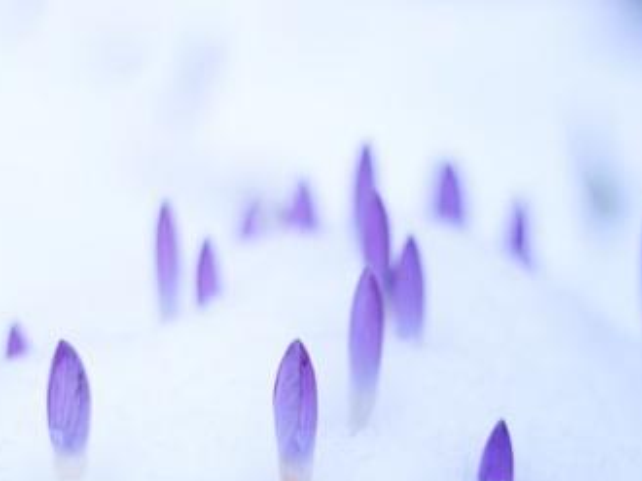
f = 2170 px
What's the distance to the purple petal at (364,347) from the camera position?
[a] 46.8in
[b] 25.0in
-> b
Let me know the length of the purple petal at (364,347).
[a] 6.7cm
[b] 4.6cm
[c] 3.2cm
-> b
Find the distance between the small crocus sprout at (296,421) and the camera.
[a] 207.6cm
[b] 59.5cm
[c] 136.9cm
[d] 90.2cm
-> b
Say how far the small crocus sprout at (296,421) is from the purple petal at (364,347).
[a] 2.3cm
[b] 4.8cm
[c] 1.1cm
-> b
